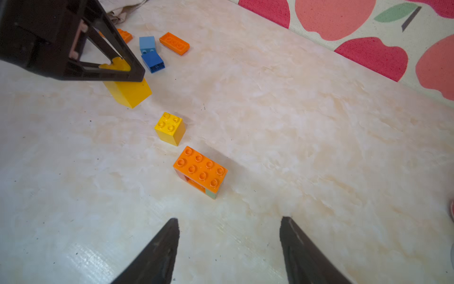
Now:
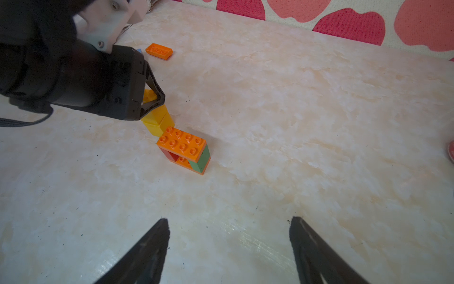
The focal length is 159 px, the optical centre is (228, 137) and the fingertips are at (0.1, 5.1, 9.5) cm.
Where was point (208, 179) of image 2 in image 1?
[220, 205]
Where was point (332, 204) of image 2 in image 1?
[341, 249]
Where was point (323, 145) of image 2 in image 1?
[337, 183]
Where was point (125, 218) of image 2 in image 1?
[127, 239]
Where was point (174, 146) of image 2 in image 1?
[193, 173]
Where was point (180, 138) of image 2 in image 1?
[200, 164]
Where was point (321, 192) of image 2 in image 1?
[331, 235]
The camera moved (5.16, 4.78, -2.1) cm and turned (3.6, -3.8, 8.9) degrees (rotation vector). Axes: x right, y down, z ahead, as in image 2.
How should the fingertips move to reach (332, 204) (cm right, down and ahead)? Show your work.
Match in image 1: (341, 249)
Lens distortion: small
Corrected for the turn = (341, 249) rotated by (-3.6, 3.8, -8.9) degrees = (382, 250)
Parallax in x = 382 - 332 = 50 px
Pixels from centre = 382 - 228 = 154 px
Depth = (focal length * move right - pixels from centre * move ahead) / parallax = (159 * 5.16 - 154 * (-2.1)) / 50 = (820.44 - (-323.4)) / 50 = 1143.84 / 50 = 22.9 cm
Right of the camera: about 15.0 cm
Down from the camera: about 9.1 cm
From the fingertips = (right, down, depth) - fingertips = (15.0, 9.1, 22.9) - (0.1, 5.1, 9.5) = (14.9, 4.0, 13.4) cm
Between the fingers? no
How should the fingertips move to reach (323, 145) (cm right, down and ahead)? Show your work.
Match in image 1: (337, 183)
Lens distortion: small
Corrected for the turn = (337, 183) rotated by (-3.6, 3.8, -8.9) degrees = (363, 177)
Parallax in x = 363 - 323 = 40 px
Pixels from centre = 363 - 228 = 135 px
Depth = (focal length * move right - pixels from centre * move ahead) / parallax = (159 * 5.16 - 135 * (-2.1)) / 40 = (820.44 - (-283.5)) / 40 = 1103.94 / 40 = 27.6 cm
Right of the camera = (x - centre x) * depth / focal length = (323 - 228) * 27.6 / 159 = 16.5 cm
Down from the camera = (y - centre y) * depth / focal length = (145 - 137) * 27.6 / 159 = 1.4 cm
From the fingertips = (right, down, depth) - fingertips = (16.5, 1.4, 27.6) - (0.1, 5.1, 9.5) = (16.4, -3.7, 18.1) cm
Between the fingers? no
